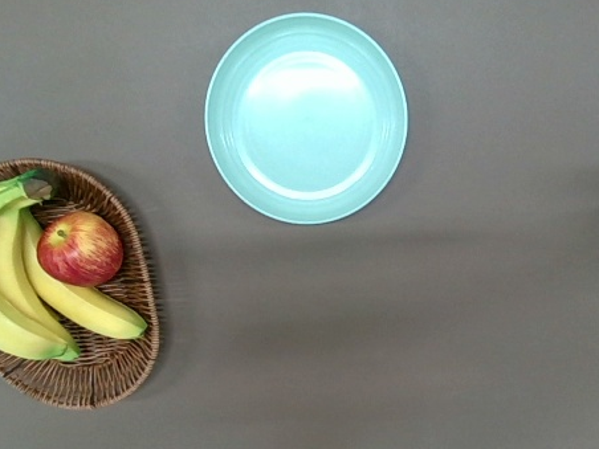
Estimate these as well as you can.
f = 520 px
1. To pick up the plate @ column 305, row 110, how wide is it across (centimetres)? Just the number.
19.7
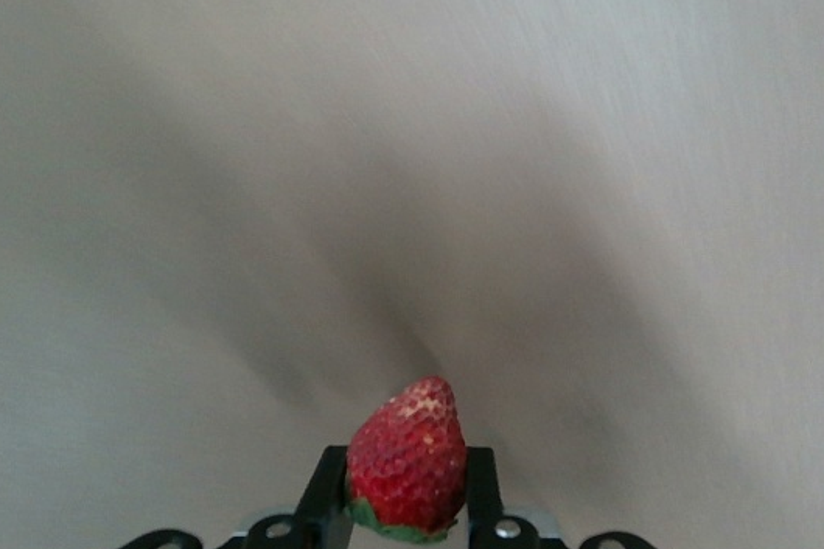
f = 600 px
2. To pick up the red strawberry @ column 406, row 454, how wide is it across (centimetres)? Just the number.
2.8
